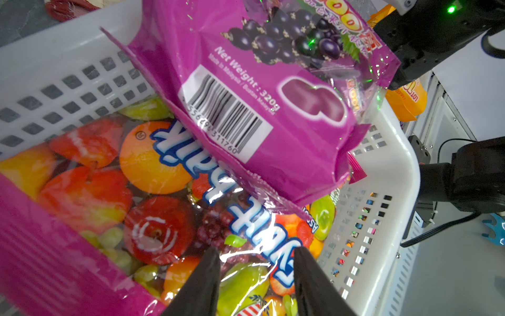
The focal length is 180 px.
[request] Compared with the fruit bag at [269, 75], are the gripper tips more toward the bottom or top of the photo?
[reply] bottom
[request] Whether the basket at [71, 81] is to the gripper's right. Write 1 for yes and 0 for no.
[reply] 0
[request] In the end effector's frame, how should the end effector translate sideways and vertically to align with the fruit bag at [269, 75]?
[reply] 7 mm to the right / 82 mm up
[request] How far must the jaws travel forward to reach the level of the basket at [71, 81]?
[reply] approximately 46 mm
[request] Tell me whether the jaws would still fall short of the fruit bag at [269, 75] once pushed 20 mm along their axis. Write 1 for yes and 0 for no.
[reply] 1
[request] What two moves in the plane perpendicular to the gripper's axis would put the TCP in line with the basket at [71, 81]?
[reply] 105 mm to the left / 78 mm up
